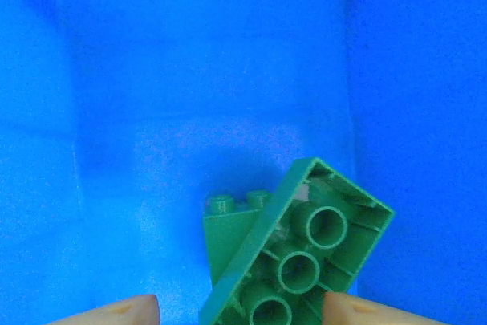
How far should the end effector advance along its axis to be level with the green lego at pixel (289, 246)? 1.6 cm.
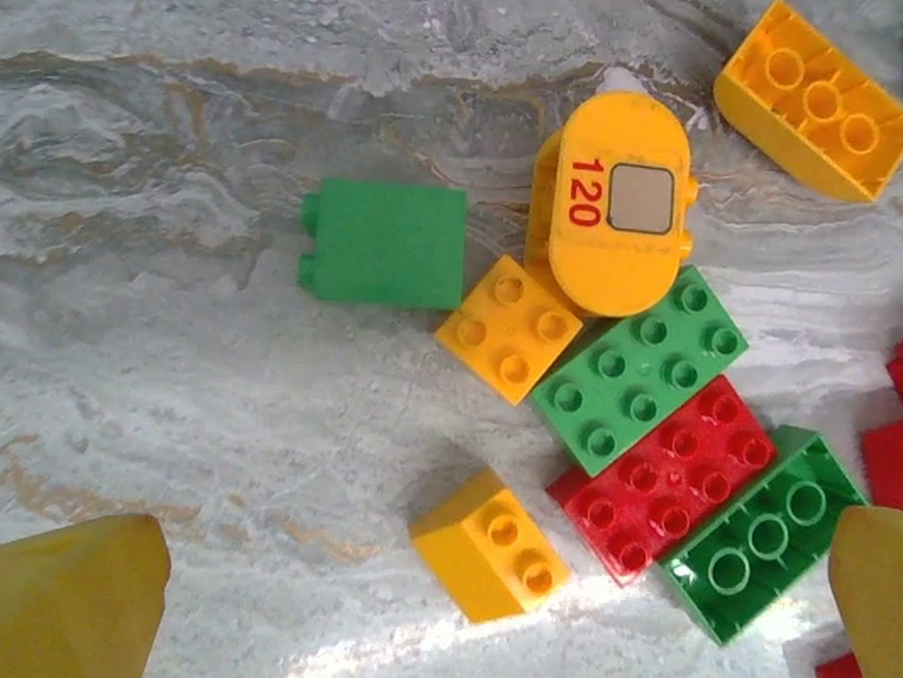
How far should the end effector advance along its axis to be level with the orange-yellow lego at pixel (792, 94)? 15.0 cm.
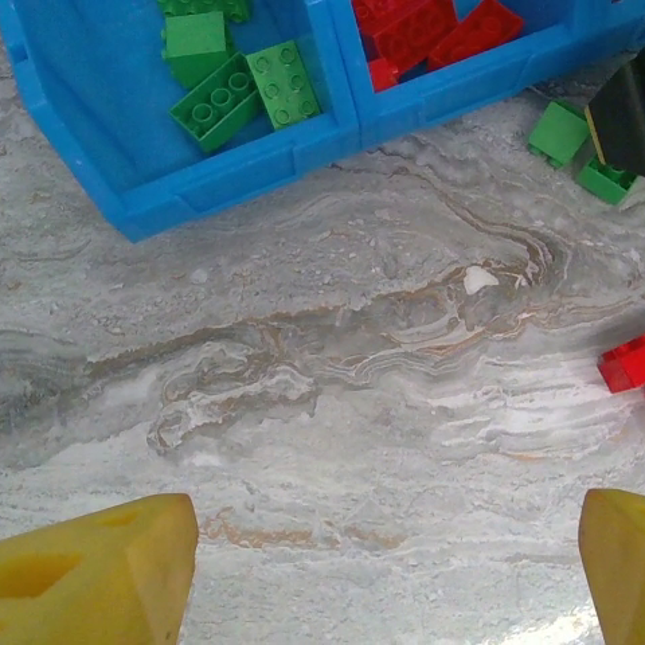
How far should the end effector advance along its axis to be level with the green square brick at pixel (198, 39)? 31.6 cm.
